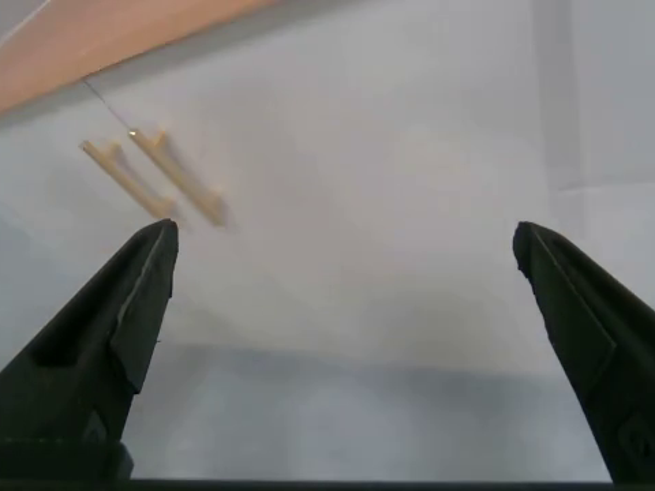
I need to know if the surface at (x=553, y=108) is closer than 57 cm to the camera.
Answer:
Yes
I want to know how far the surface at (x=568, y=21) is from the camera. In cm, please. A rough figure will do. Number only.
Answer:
25
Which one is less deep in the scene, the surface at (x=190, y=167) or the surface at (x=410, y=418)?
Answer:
surface at (x=190, y=167)
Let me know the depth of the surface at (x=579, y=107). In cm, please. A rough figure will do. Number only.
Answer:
29
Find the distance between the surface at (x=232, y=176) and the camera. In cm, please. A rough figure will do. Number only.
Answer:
44
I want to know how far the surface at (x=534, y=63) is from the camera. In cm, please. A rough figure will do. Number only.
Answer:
28
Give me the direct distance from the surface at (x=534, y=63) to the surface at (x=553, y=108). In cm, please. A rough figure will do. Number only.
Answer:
4
